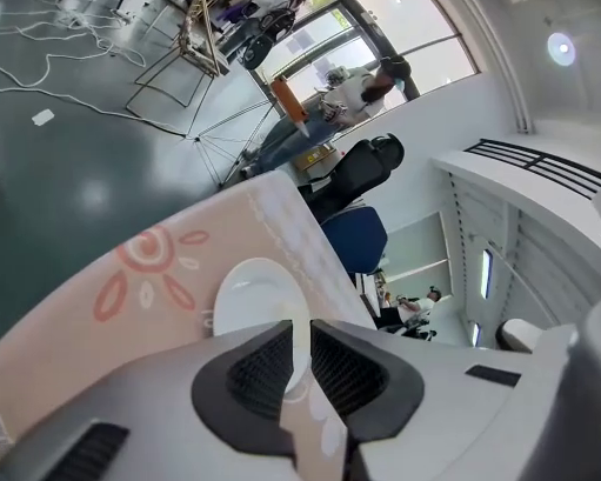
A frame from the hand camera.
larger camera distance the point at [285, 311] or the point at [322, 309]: point at [322, 309]
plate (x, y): [256, 294]
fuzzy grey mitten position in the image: no fuzzy grey mitten in view
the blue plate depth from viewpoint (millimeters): no blue plate in view
